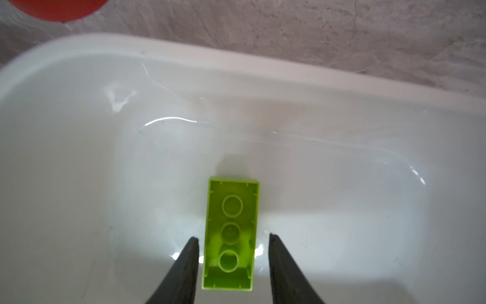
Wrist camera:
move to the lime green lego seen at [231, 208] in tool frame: Left 0.2 cm, up 1.2 cm and forward 1.5 cm
